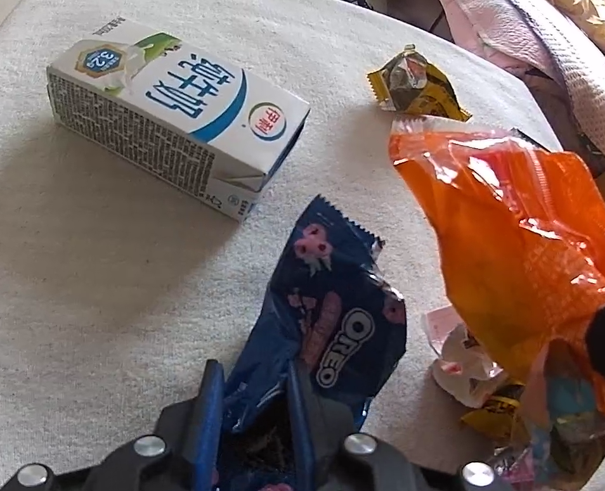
which is nearer, the point at (479,447) or the point at (517,106)
Format: JSON

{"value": "point at (479,447)"}

which is nearer, the point at (175,154) or the point at (351,291)
Format: JSON

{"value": "point at (351,291)"}

which is nearer, the point at (151,226) or the point at (467,164)
Format: JSON

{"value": "point at (467,164)"}

How far does the camera sit from the point at (482,466)? Measure in meters. Format: JSON

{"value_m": 0.068}

Estimate the real-world distance between the point at (467,164) and the point at (175,154). Measure in meters. Format: JSON

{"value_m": 0.107}

how far is the point at (351,291) from the point at (482,466) in real life
Measure in meters. Format: JSON

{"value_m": 0.062}

How long would a straight line from the point at (479,447) to the point at (517,106) be? Measure in meters. Format: JSON

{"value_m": 0.356}

